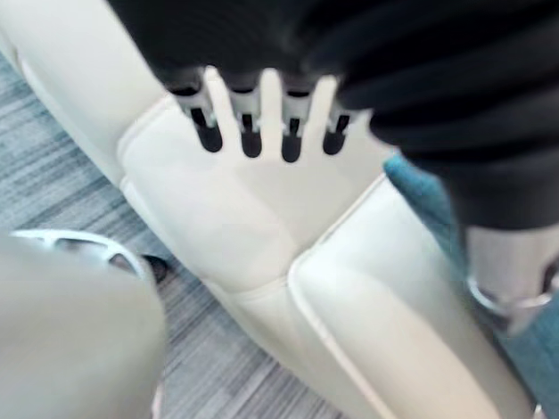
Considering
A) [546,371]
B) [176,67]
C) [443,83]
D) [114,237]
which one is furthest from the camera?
[114,237]

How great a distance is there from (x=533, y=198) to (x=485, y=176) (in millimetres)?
17

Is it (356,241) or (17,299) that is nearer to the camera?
(17,299)

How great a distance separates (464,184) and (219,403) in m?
0.69

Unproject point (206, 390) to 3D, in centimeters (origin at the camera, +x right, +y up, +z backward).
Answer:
(-15.9, -39.2, -57.0)

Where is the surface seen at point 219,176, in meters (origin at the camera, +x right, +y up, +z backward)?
(-0.052, 0.028, -0.233)

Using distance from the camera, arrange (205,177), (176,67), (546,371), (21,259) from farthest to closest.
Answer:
(205,177) > (21,259) > (546,371) > (176,67)

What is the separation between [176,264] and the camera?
22.84 inches

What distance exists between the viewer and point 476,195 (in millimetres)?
71

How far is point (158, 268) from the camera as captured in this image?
0.56 meters

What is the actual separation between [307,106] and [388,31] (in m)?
0.09

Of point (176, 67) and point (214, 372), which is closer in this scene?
point (176, 67)

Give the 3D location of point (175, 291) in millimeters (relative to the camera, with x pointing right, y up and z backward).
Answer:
(-225, -178, -573)

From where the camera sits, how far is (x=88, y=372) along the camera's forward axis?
0.14 meters

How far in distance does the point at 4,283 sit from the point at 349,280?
23.5cm

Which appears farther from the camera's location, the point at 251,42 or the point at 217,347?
the point at 217,347

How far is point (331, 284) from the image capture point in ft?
0.81

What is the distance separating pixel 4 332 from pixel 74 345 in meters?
0.03

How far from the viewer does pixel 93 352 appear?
0.15m

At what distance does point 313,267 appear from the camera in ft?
0.85

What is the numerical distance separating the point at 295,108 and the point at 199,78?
0.210 feet

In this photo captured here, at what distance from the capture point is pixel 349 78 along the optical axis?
0.06 meters

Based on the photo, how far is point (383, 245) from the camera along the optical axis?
0.854ft
